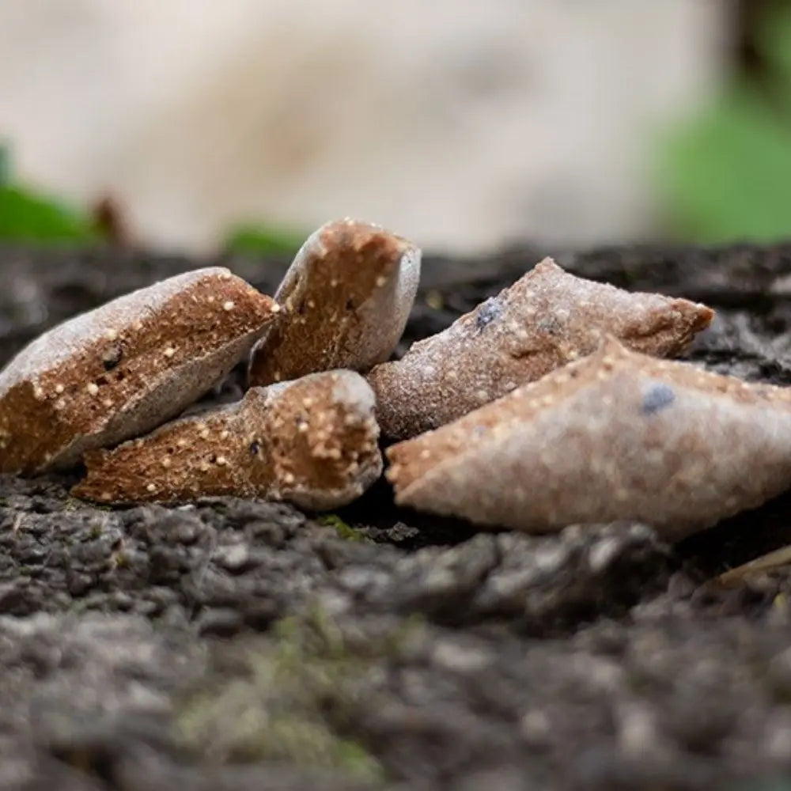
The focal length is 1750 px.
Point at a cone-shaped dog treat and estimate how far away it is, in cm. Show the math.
Position in the image: (522, 344)
Opposite edges: (377, 394), (709, 308)
Apparent size = sqrt((709 - 377)**2 + (394 - 308)**2) = 343 px
Real size ~ 3.0 cm
Distance = focal length * real size / apparent size = 1750 * 3.0 / 343 = 15.3 cm
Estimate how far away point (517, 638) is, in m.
0.137
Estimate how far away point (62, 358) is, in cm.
15.6
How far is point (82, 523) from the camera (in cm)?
15.5
